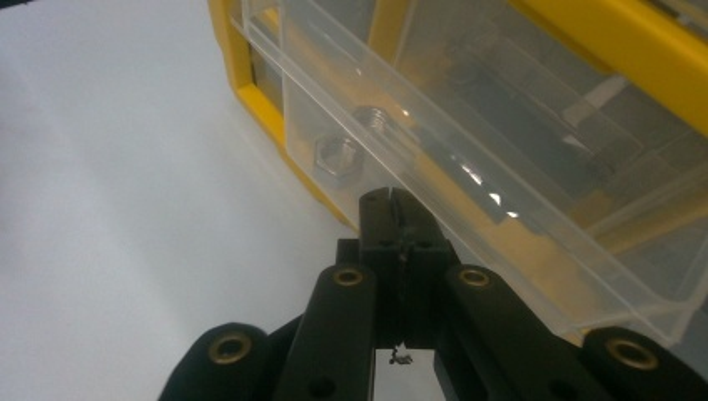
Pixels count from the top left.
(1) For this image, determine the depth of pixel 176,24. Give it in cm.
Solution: 35.5 cm
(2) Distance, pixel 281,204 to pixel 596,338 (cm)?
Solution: 24.3 cm
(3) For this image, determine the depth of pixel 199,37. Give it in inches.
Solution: 13.8 in
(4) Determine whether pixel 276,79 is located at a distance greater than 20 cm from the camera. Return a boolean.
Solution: true
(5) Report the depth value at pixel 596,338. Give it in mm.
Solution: 61 mm
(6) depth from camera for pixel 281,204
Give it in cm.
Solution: 28.3 cm
